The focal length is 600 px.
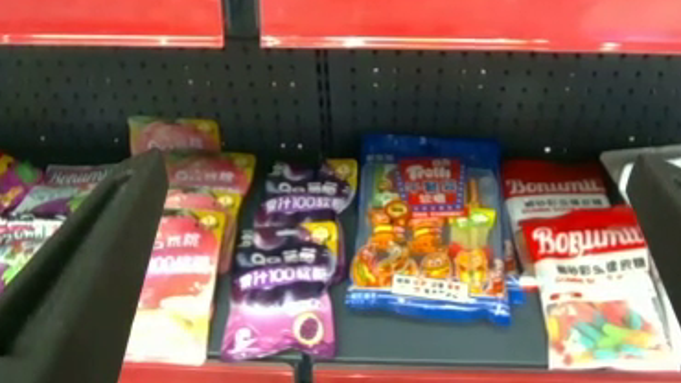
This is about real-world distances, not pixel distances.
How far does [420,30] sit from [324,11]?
4.5cm

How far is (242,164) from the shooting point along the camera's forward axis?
2.438ft

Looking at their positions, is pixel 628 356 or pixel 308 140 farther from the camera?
pixel 308 140

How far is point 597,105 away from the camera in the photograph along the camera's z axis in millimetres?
698

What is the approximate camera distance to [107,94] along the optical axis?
73.4 cm

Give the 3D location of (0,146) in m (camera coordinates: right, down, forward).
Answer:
(-0.448, -0.059, 0.804)

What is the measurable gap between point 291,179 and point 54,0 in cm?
44.5

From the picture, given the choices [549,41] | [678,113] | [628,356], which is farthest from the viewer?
[678,113]

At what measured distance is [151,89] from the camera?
2.376 feet

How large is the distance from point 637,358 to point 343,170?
1.205ft

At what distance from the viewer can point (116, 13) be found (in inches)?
11.40

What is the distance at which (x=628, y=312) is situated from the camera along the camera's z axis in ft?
1.907

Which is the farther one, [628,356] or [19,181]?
[19,181]

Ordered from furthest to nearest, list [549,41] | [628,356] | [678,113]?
[678,113] → [628,356] → [549,41]

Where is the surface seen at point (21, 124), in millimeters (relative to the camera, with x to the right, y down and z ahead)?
(-407, -85, 776)

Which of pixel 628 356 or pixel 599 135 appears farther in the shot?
pixel 599 135

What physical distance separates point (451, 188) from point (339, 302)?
17.9 centimetres

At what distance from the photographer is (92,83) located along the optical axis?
0.726m

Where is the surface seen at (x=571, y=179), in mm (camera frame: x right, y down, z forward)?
(269, -13, 701)

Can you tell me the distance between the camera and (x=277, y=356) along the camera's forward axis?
571 mm

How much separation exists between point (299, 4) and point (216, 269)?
15.60 inches

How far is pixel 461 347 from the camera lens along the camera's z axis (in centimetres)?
57.6

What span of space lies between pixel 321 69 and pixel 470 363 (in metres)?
0.354
